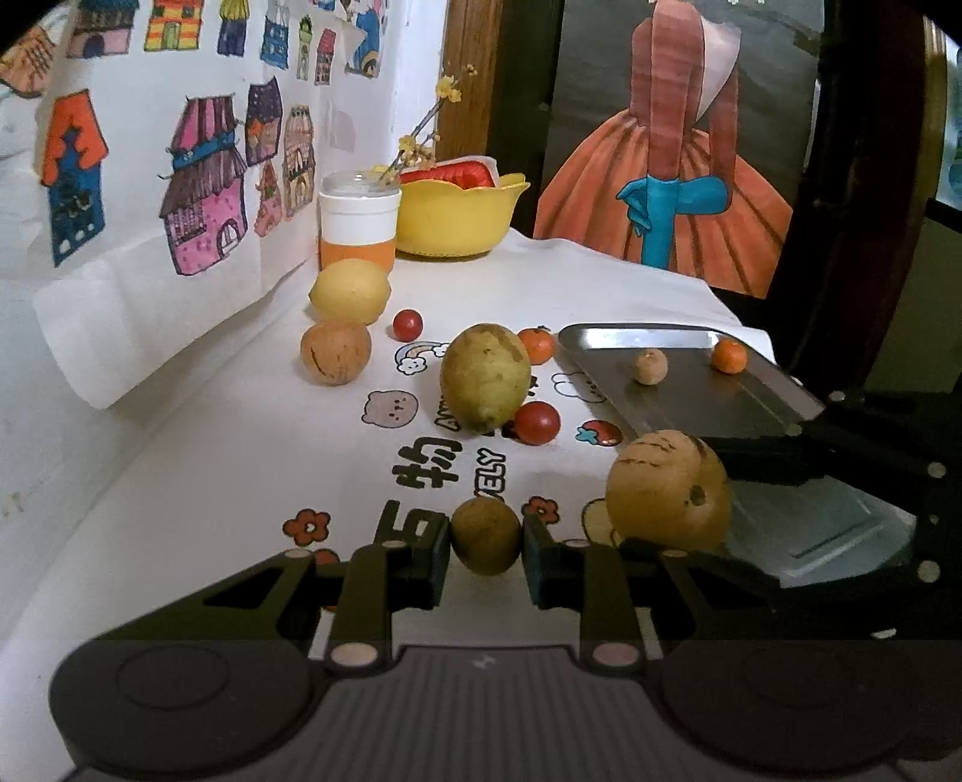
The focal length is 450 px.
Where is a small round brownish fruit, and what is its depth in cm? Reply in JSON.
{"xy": [486, 537], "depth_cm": 14.3}
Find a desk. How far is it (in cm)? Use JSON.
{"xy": [241, 482], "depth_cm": 19.9}
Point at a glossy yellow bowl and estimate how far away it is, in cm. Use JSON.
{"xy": [457, 220], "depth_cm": 46.1}
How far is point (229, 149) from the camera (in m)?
0.214
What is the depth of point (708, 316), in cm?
48.3
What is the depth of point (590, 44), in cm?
61.7
